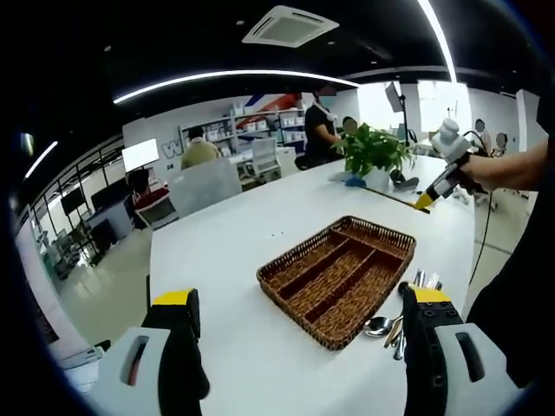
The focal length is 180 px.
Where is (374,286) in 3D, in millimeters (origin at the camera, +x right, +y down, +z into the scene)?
(182, 167, 367)

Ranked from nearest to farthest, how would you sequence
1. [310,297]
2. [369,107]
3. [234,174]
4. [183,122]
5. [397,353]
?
[397,353]
[310,297]
[234,174]
[183,122]
[369,107]

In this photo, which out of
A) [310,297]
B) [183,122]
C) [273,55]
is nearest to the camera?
[310,297]

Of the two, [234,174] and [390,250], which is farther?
[234,174]

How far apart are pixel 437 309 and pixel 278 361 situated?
0.299 meters

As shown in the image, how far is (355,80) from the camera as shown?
4.461 meters

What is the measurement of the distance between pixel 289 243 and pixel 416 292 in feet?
1.652

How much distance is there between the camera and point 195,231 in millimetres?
753

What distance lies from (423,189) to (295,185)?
2.476ft

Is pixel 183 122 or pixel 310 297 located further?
pixel 183 122

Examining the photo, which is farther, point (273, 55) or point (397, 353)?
point (273, 55)

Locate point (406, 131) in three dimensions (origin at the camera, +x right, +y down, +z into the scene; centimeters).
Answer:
(135.1, -98.9, 175.4)

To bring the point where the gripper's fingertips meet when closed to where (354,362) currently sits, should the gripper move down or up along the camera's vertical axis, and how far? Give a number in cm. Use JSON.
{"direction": "down", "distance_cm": 20.8}

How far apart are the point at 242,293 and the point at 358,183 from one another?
804 mm

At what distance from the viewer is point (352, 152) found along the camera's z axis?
83.0 centimetres

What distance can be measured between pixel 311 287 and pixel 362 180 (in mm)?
715

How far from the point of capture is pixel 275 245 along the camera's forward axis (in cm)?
58.1

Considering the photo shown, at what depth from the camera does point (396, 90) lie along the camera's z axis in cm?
147.0

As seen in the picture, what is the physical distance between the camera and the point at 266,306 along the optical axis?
1.219ft

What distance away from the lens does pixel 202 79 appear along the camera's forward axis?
9.933ft

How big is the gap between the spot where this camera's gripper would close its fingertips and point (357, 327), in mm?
228

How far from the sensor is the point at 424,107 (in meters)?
3.394

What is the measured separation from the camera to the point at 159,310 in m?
0.067

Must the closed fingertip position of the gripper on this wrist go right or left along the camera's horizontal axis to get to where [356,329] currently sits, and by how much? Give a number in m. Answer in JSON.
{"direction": "right", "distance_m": 0.112}

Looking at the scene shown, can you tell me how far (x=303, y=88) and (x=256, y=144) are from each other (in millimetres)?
3463

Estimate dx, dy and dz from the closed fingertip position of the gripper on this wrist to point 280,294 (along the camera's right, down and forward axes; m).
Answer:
(-0.027, 0.123, 0.241)

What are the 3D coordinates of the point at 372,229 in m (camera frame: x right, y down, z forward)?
(0.238, 0.049, 0.523)
